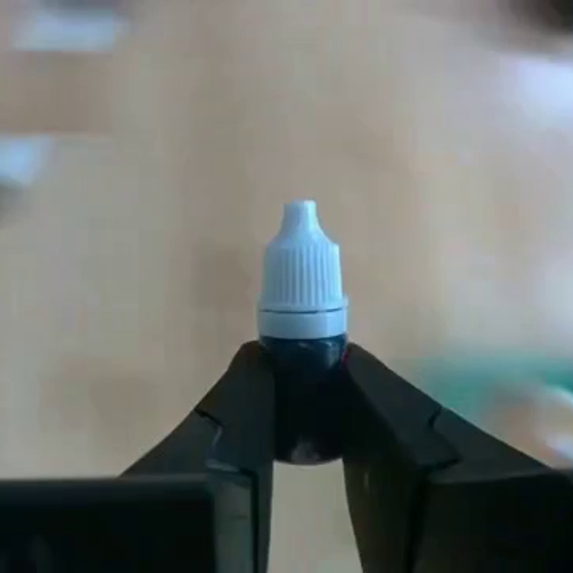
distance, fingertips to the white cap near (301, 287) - 2.4 cm
